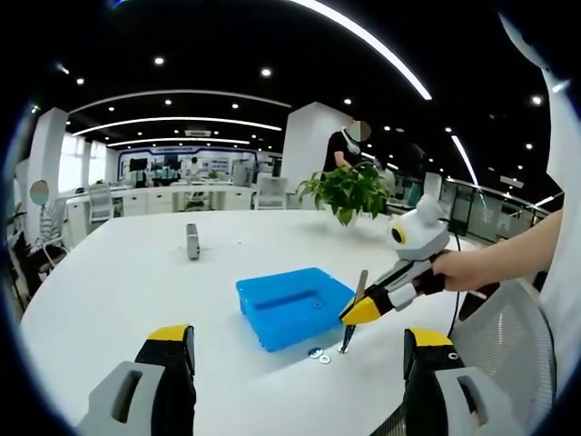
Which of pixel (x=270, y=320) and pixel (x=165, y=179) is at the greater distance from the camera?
Pixel (x=165, y=179).
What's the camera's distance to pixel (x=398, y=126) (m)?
3.03 m.
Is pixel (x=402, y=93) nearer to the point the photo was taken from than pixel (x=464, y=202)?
Yes.
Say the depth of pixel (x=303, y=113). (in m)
3.03 m.
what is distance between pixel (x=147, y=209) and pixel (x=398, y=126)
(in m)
4.51 m.
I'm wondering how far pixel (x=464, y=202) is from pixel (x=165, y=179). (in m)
7.93 m.
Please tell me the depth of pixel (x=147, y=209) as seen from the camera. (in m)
1.88 m.
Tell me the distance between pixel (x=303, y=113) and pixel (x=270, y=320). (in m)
3.66 m.
